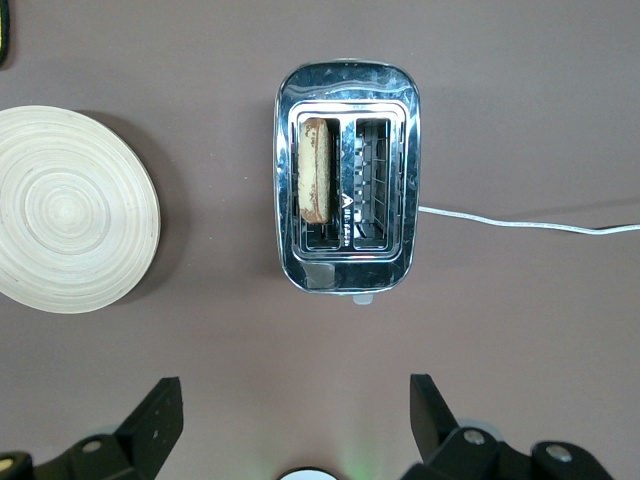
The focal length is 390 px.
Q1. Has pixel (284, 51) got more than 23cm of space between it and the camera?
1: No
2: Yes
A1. 2

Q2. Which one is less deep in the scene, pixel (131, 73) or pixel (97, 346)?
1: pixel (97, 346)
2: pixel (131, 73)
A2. 2

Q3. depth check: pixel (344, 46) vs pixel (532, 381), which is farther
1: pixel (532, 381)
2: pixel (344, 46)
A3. 1

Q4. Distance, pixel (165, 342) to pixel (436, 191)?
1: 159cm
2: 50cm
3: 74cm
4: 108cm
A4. 2

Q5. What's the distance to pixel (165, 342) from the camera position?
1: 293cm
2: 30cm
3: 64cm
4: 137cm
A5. 3

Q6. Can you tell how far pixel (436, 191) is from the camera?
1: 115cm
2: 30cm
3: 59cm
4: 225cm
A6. 3

